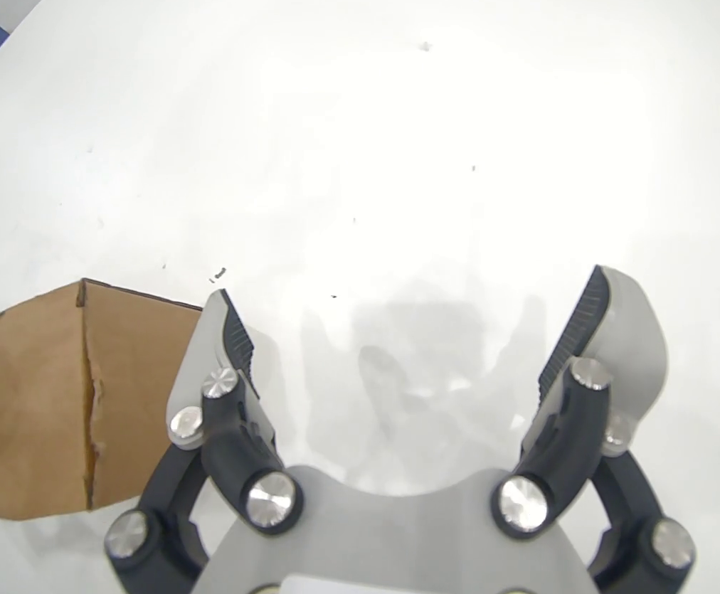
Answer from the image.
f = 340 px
the point at (349,408) vs the point at (501,5) nearer: point at (349,408)
direct distance the point at (342,33)–the point at (607,89) (inches): 7.6
depth at the point at (585,325) (inches): 3.1
the point at (702,242) camera distance (inches): 6.0
camera-to-point at (607,89) distance (inches): 7.3
